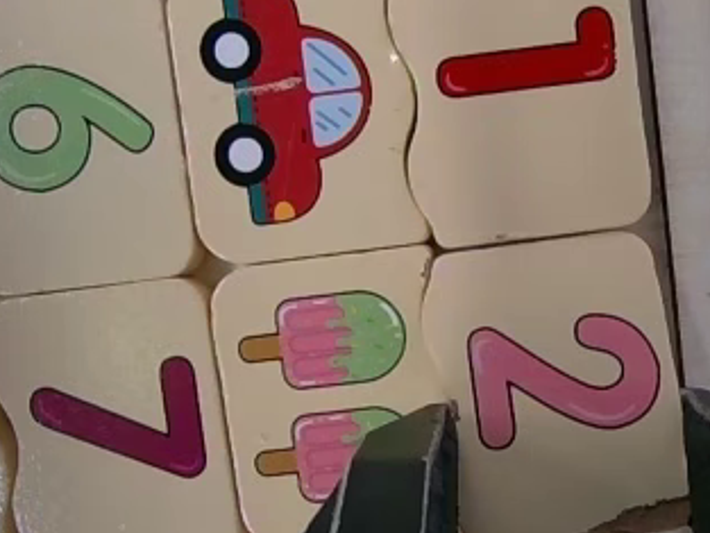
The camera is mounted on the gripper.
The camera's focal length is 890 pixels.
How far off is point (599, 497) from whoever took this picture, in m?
~0.099 meters.
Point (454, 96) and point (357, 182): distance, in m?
~0.015 meters.
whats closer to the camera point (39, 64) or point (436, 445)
Point (436, 445).
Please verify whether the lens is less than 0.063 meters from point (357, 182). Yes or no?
No.
